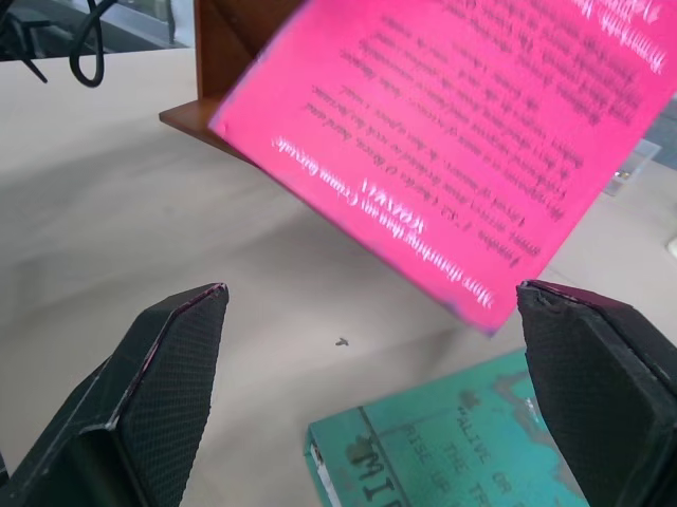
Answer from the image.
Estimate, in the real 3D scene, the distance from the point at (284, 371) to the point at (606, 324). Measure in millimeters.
202 mm

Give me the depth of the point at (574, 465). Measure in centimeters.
7.4 cm

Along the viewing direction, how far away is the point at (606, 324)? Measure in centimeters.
7.1 cm

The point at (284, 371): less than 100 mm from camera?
no

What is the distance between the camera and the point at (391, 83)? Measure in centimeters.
15.8 cm

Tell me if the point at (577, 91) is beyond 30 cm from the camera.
no

